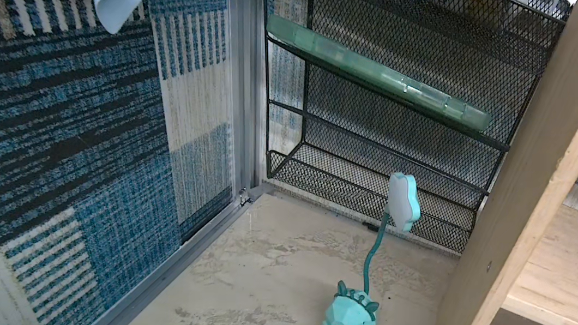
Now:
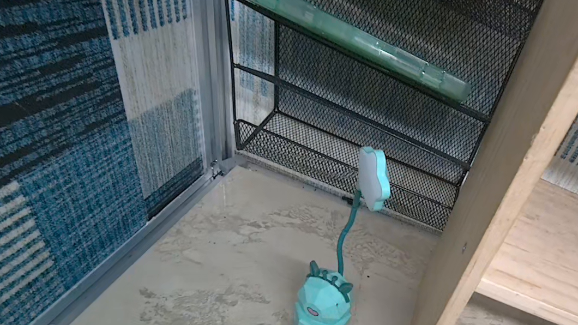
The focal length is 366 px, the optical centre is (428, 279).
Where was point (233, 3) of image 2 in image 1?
[268, 46]
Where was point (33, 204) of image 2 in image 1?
[84, 228]
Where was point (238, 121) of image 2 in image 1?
[270, 151]
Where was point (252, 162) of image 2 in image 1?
[277, 190]
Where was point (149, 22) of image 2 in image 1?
[193, 64]
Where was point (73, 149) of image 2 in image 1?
[122, 178]
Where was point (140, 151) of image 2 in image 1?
[178, 180]
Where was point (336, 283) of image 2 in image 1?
[362, 302]
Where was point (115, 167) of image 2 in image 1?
[156, 194]
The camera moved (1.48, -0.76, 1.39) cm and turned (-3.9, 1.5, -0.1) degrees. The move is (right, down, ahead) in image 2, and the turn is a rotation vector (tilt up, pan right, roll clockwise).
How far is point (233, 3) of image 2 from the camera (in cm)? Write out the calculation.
Same point in image 1: (268, 46)
Lens distortion: small, but non-square pixels can throw off triangulation
Depth by eye ≈ 48.9 cm
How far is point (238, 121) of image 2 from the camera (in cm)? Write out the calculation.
Same point in image 1: (270, 151)
Lens distortion: small, but non-square pixels can throw off triangulation
Depth by eye ≈ 58.9 cm
